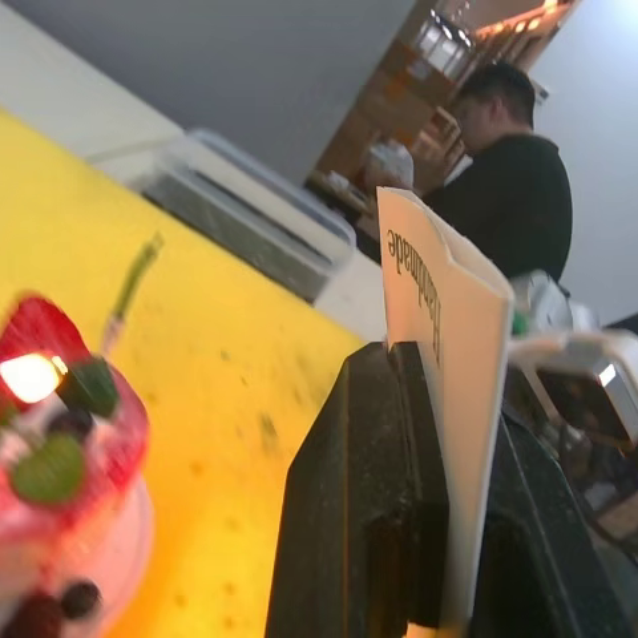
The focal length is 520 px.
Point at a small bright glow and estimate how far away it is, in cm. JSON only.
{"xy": [31, 375], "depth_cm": 17.3}
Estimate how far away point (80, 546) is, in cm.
17.9
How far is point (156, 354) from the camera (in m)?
0.335
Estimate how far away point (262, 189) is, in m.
0.588
